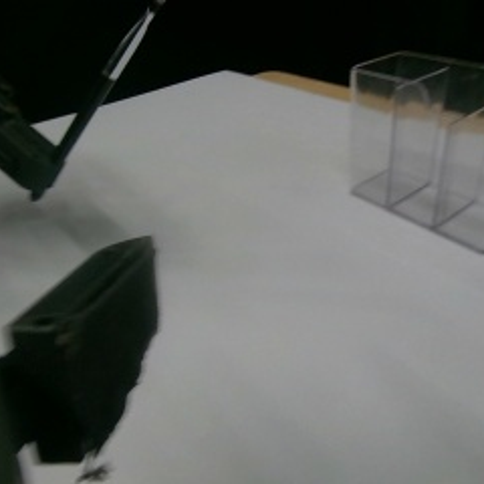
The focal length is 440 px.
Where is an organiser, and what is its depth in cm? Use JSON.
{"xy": [468, 126], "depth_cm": 26.1}
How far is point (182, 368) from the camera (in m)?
0.231
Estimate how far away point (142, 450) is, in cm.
19.4
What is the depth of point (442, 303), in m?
0.258
